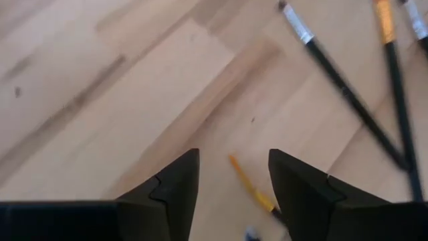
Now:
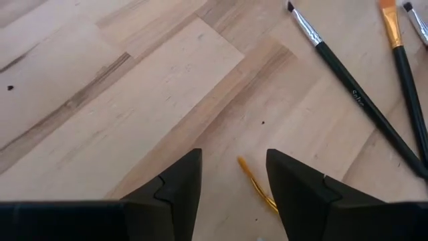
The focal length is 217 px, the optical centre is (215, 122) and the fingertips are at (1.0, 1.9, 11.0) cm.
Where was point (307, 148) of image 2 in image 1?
[295, 143]
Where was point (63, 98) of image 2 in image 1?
[63, 101]
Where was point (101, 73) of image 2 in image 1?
[99, 76]
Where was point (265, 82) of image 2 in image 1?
[256, 80]
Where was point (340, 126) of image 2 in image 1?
[328, 122]
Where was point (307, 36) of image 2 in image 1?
[298, 34]
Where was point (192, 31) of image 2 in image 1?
[184, 32]
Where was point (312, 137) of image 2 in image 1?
[301, 133]
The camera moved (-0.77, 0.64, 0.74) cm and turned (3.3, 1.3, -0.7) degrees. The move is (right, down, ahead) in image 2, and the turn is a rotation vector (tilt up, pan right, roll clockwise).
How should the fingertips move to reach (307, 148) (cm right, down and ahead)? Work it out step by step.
Match in image 1: (295, 143)
Lens distortion: small
With the camera's turn undone = (295, 143) rotated by (-3.3, -1.3, 0.7) degrees = (290, 156)
Shift in x = 290 - 307 = -17 px
Pixels from centre = 290 - 215 = 75 px
Depth = (focal length * move right - pixels from centre * move ahead) / shift = (217 * (-0.77) - 75 * 0.74) / (-17) = (-167.09 - 55.5) / (-17) = -222.59 / (-17) = 13.1 cm
Right of the camera = (x - centre x) * depth / focal length = (307 - 215) * 13.1 / 217 = 5.6 cm
Down from the camera = (y - centre y) * depth / focal length = (148 - 122) * 13.1 / 217 = 1.6 cm
From the fingertips = (right, down, depth) - fingertips = (5.6, 1.6, 13.1) - (1.0, 1.9, 11.0) = (4.6, -0.3, 2.1) cm
Between the fingers? no
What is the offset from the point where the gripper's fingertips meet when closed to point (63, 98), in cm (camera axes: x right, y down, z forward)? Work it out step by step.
Match in image 1: (63, 101)
Lens distortion: small
With the camera's turn undone = (63, 101) rotated by (-3.3, -1.3, 0.7) degrees = (56, 111)
Shift in y = 111 - 98 = 13 px
Pixels from centre = 111 - 122 = -11 px
Depth = (focal length * move down - pixels from centre * move ahead) / shift = (217 * 0.64 - (-11) * 0.74) / 13 = (138.88 - (-8.14)) / 13 = 147.02 / 13 = 11.3 cm
Right of the camera = (x - centre x) * depth / focal length = (63 - 215) * 11.3 / 217 = -7.9 cm
Down from the camera = (y - centre y) * depth / focal length = (98 - 122) * 11.3 / 217 = -1.2 cm
From the fingertips = (right, down, depth) - fingertips = (-7.9, -1.2, 11.3) - (1.0, 1.9, 11.0) = (-8.9, -3.1, 0.3) cm
Between the fingers? no
